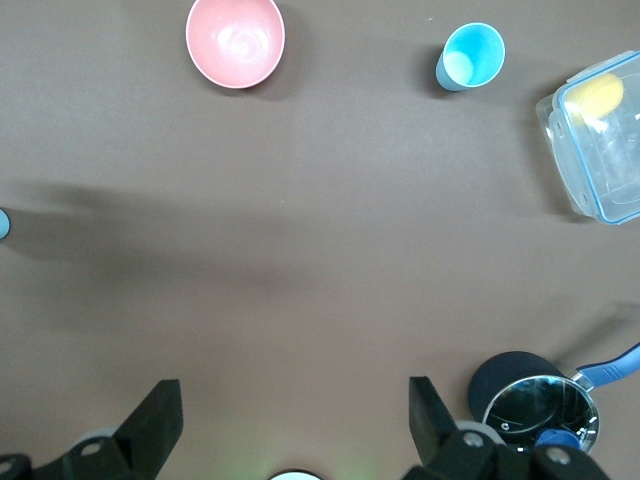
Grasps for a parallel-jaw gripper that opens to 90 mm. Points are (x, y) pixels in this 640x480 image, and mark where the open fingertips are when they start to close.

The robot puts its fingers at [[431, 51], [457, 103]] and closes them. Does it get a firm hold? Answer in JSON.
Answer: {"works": false, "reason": "blocked"}

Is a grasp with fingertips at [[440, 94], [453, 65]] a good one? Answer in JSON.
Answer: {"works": true}

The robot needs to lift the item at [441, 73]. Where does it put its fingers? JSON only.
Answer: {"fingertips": [[438, 87], [454, 73]]}

